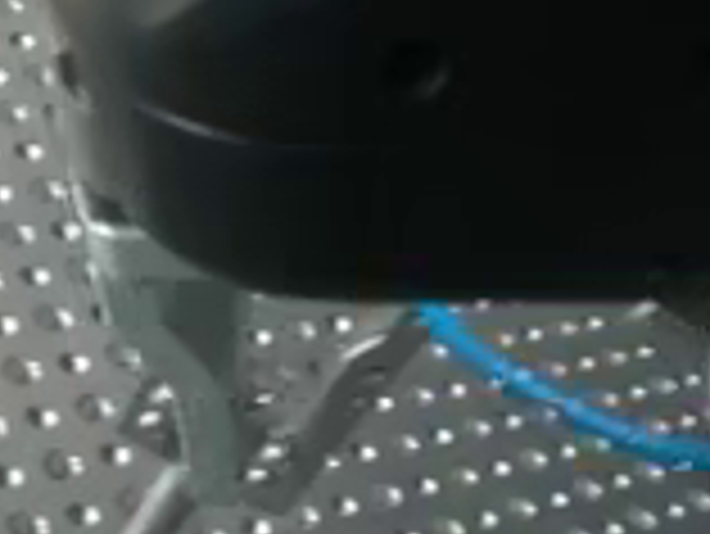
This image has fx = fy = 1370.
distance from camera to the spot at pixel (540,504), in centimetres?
39.5
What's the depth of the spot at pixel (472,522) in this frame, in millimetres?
379
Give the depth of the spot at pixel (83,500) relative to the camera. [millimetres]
329
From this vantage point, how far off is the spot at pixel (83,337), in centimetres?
36.1
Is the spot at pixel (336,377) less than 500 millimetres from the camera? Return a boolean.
True
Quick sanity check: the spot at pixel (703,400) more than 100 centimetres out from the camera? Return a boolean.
False
